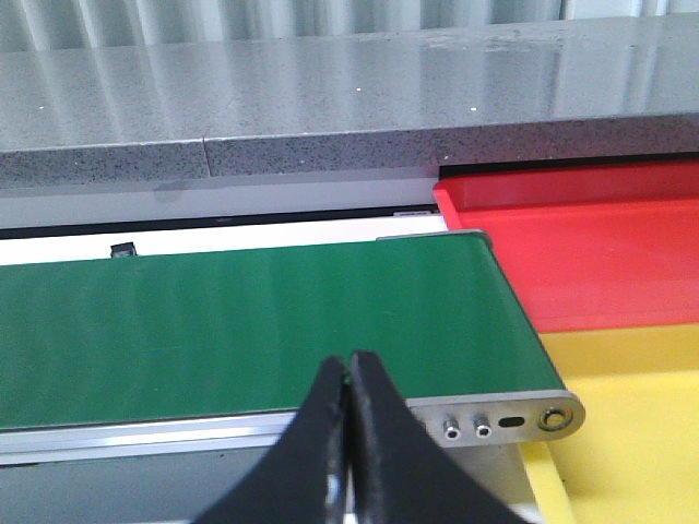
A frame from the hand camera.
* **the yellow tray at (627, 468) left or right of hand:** Right
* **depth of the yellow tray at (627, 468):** 11.1 inches
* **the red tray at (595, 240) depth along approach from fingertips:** 14.1 inches
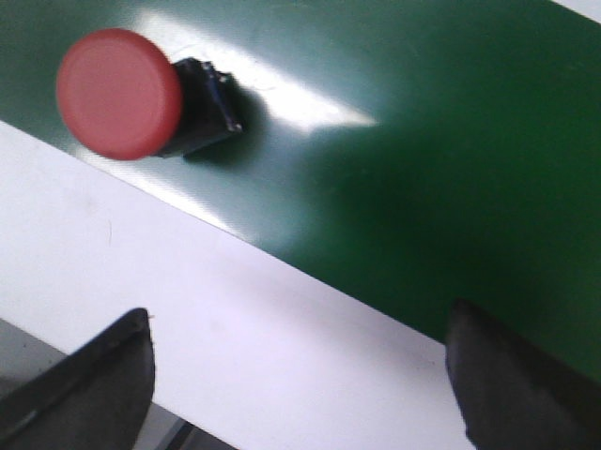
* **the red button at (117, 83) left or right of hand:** Left
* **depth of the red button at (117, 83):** 5.4 inches
